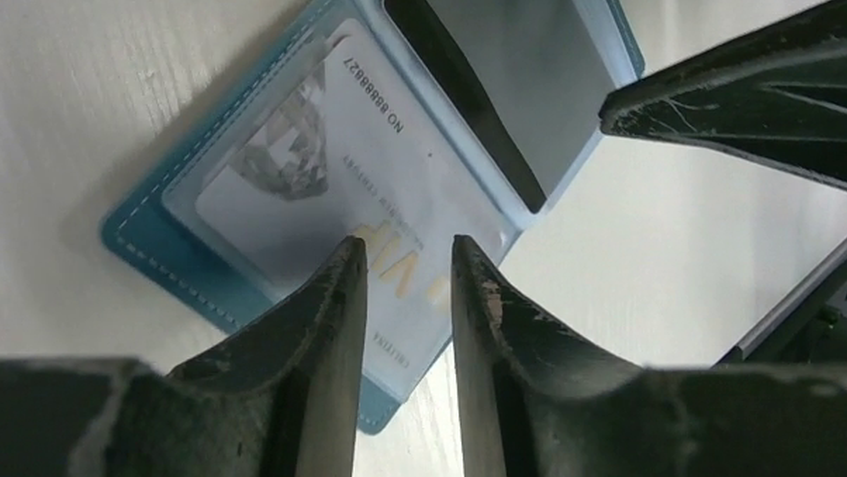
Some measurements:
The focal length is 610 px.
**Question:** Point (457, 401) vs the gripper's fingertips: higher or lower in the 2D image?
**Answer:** lower

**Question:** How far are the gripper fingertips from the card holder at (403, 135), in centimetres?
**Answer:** 3.0

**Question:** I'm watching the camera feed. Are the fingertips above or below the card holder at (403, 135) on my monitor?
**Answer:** below

